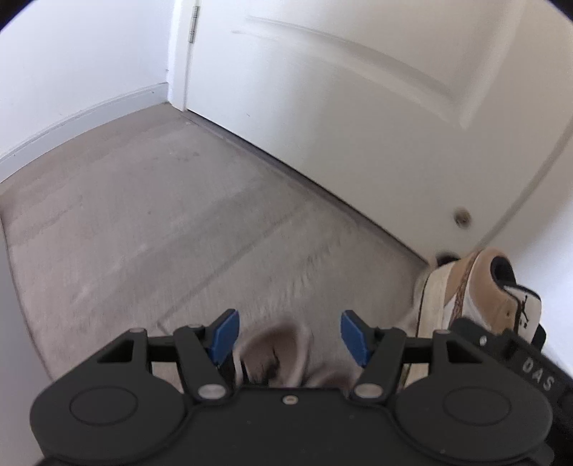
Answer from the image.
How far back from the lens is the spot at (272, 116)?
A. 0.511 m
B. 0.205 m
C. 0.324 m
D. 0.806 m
A. 0.511 m
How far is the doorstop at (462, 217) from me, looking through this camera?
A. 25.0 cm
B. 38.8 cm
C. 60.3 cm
B. 38.8 cm
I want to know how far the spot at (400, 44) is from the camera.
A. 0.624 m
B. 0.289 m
B. 0.289 m
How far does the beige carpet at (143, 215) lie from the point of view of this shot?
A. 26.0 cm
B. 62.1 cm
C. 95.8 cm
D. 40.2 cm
D. 40.2 cm
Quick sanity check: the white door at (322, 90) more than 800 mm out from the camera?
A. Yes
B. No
B. No
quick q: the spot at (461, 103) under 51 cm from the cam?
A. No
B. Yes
B. Yes
